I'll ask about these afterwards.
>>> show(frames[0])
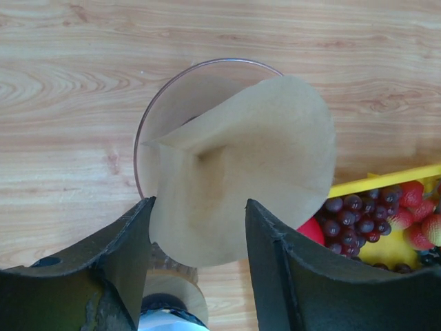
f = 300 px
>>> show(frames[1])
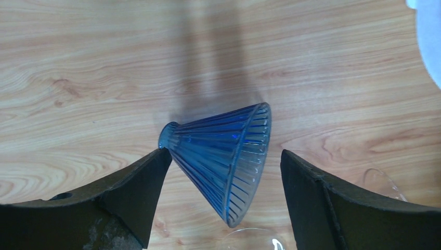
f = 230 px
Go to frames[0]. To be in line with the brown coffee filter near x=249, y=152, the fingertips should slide 1 inch right.
